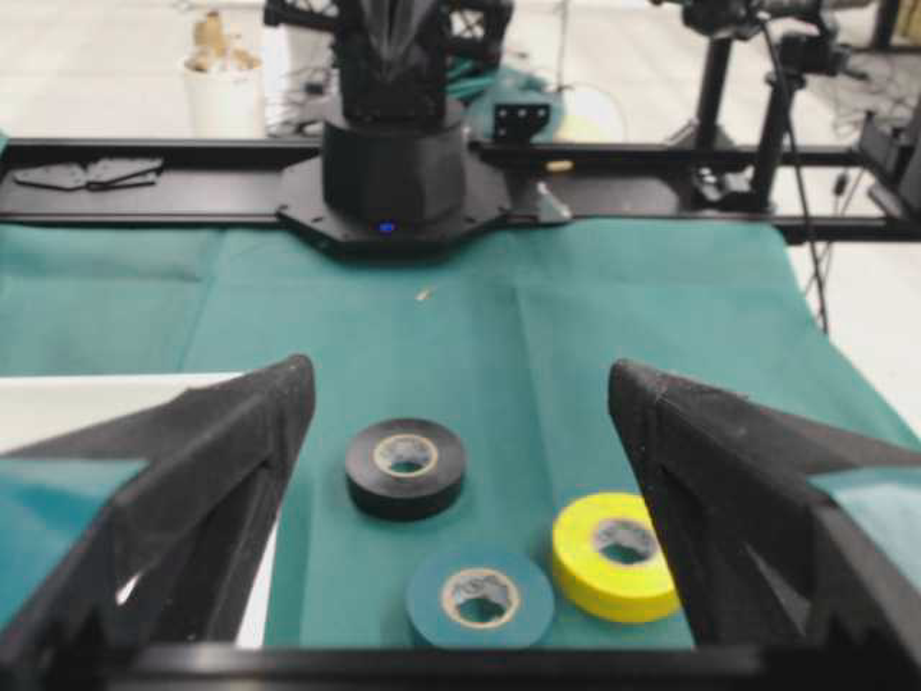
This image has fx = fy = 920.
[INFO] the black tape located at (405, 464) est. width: 6.7 centimeters.
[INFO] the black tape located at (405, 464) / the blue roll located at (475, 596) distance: 11.0 centimeters.
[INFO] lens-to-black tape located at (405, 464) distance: 55.1 centimeters.
